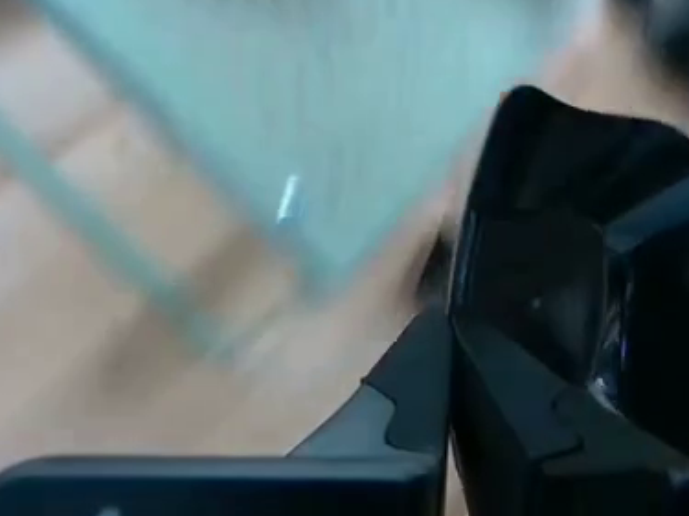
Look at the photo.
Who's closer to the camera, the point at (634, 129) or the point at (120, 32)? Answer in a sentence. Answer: Of the point at (634, 129) and the point at (120, 32), the camera is closer to the point at (634, 129).
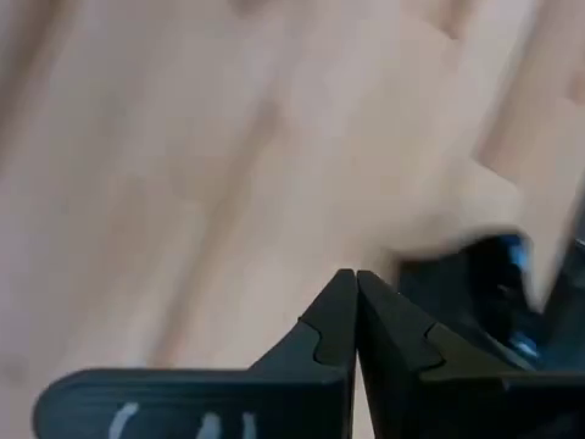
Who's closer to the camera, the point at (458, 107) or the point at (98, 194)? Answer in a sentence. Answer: Of the point at (458, 107) and the point at (98, 194), the camera is closer to the point at (98, 194).
